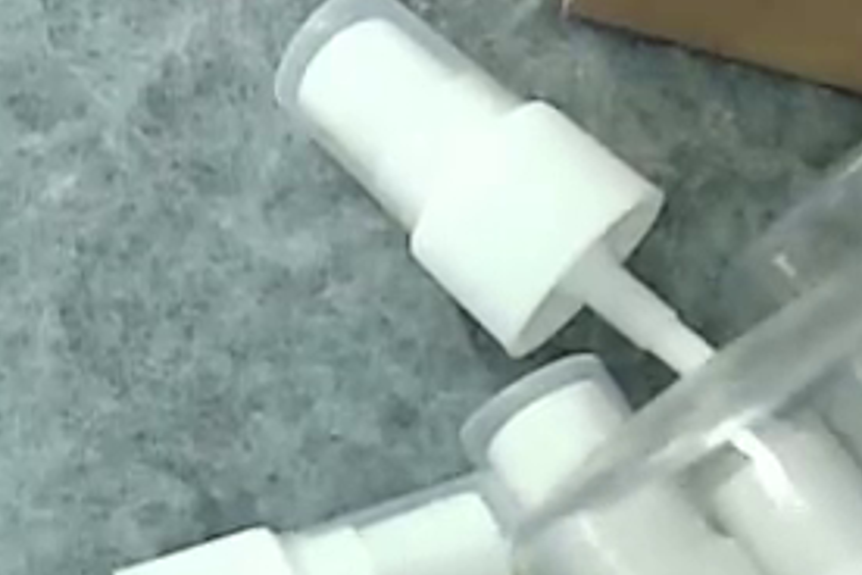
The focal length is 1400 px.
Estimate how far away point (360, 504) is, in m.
0.17
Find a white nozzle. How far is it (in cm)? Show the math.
Location: (504, 195)
Edge pixels: (293, 43), (616, 295)
Apparent span = sqrt((616 - 293)^2 + (295 - 43)^2) = 410 px
Actual span ≈ 4.9 cm
Depth = focal length * actual span / apparent span = 1400 * 4.9 / 410 = 16.7 cm
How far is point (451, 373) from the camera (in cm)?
17.0
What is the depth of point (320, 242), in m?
0.17
